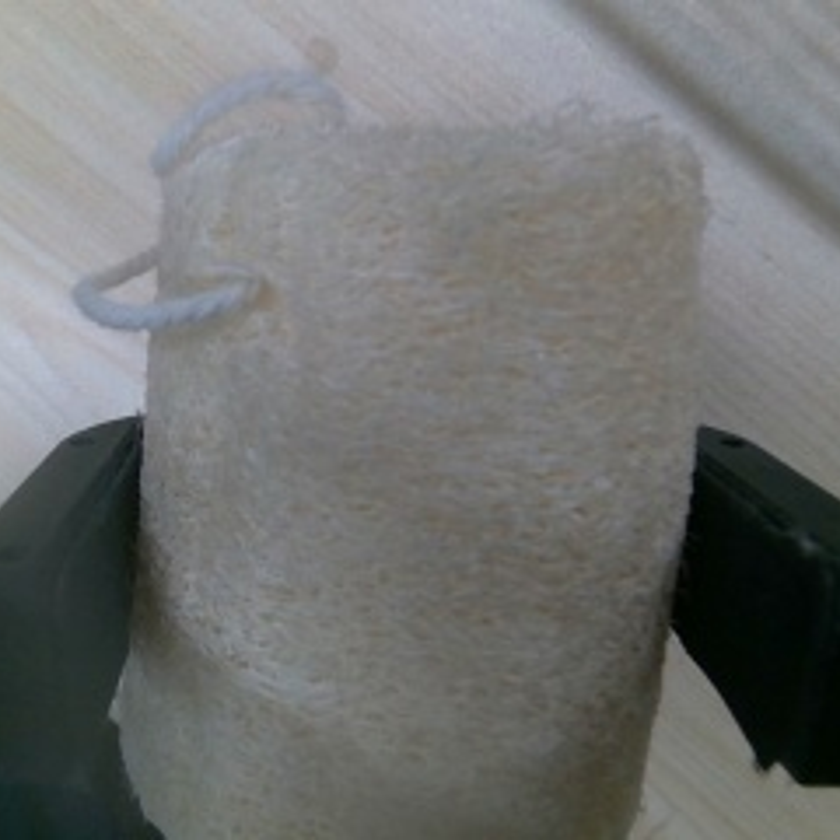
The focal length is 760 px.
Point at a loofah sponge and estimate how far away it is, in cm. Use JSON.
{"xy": [418, 509], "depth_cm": 6.7}
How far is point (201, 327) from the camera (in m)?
0.071
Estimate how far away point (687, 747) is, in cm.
15.2
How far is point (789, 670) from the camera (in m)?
0.071
